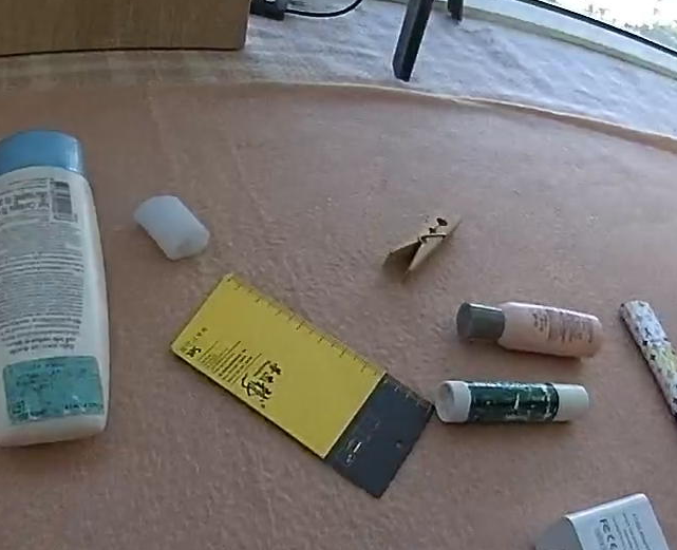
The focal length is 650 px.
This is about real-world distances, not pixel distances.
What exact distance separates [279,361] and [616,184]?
330 millimetres

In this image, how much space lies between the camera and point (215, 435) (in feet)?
0.69

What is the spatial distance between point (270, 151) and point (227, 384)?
0.501 feet

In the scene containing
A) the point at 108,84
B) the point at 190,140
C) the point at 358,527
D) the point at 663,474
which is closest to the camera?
the point at 358,527

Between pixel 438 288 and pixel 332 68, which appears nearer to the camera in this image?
pixel 438 288

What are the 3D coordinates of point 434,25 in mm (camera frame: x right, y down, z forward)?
(96, -231, 568)

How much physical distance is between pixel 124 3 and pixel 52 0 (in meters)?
0.04

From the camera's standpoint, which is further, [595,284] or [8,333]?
[595,284]

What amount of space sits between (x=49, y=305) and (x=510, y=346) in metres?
0.19

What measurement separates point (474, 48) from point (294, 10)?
16.8 cm

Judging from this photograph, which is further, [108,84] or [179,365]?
[108,84]

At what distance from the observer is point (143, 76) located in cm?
36.6

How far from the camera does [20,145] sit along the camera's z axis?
0.25m

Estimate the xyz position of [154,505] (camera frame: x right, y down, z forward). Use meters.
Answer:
(-0.056, 0.071, 0.187)

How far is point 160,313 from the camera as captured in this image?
241 millimetres

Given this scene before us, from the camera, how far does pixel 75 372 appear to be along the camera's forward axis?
188mm

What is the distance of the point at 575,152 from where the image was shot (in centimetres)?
46.0

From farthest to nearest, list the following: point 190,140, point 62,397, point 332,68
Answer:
point 332,68 → point 190,140 → point 62,397

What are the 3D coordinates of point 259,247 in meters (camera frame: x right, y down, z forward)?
(-0.034, -0.012, 0.283)

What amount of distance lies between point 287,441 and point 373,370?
50 millimetres

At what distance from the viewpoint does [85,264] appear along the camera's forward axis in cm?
21.8

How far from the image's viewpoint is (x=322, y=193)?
0.32 m

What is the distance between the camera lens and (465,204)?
35.7cm
